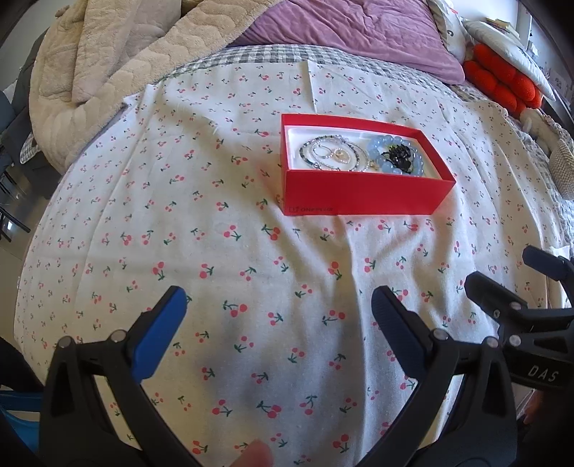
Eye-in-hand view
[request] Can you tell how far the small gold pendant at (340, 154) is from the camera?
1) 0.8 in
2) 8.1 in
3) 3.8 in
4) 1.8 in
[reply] 2)
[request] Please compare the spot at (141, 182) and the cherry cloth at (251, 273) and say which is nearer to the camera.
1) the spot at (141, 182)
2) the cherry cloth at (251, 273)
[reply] 2)
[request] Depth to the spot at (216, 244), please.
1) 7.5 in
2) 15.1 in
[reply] 1)
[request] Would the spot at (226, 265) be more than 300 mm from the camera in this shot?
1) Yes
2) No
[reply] 2)
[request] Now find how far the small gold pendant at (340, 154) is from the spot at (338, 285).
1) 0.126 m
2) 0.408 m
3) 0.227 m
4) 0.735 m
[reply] 1)
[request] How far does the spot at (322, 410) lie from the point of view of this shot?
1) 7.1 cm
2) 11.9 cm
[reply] 2)
